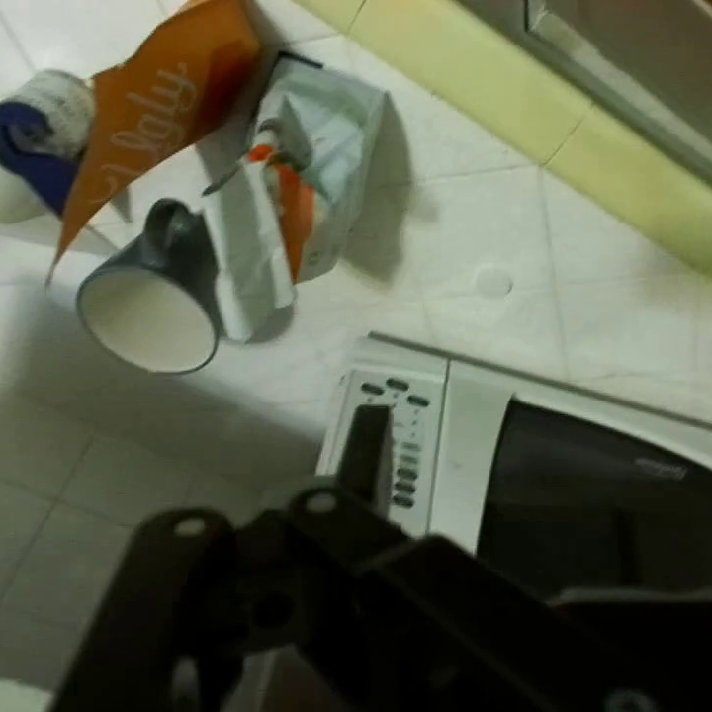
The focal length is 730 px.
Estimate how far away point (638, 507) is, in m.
0.626
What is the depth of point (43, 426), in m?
0.723
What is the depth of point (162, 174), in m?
0.530
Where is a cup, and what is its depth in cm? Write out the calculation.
Position in the image: (144, 298)
Opposite edges: (120, 251), (217, 341)
Size in pixels = √((217 − 120)² + (341 − 251)²) = 132 px
Actual size ≈ 8.4 cm
Depth = focal length × actual size ÷ size in pixels = 730 × 8.4 ÷ 132 = 46.5 cm
